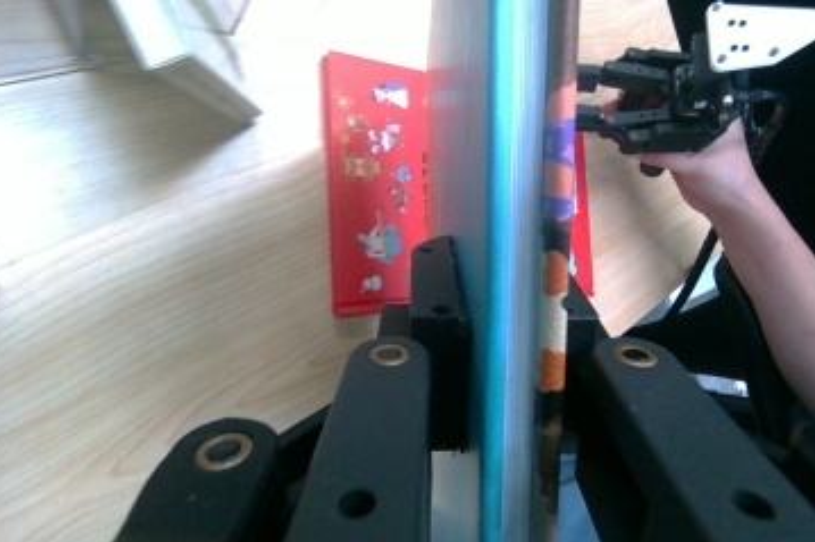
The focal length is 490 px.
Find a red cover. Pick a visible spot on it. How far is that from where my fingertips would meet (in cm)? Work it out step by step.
Where the fingertips would meet: at (475, 280), depth ≈ 11.2 cm
Red cover: at (375, 107), depth ≈ 34.0 cm
Forward = object depth - fingertip depth = 34.0 - 11.2 = 22.8 cm
Right of the fingertips ≈ -4.8 cm
Down from the fingertips ≈ -11.6 cm
Straight-line distance = √(forward² + right² + down²) = √(22.8² + (-4.8)² + (-11.6)²) = 26.0 cm
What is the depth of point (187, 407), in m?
0.277
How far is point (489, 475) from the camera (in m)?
0.073
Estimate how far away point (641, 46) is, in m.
0.536
